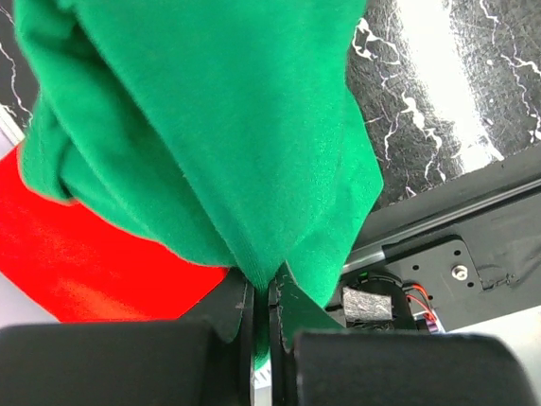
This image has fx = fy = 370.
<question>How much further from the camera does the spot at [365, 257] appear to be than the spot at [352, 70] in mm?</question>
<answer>66 millimetres</answer>
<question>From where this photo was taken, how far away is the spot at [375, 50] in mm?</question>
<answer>297 millimetres</answer>
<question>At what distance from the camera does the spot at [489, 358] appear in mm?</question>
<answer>34 millimetres</answer>
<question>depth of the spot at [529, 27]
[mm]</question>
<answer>276 millimetres</answer>
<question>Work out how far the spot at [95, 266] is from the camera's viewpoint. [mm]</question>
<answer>312 millimetres</answer>
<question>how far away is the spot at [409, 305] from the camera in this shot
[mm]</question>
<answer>370 millimetres</answer>
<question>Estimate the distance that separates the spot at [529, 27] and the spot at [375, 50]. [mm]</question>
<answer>112 millimetres</answer>
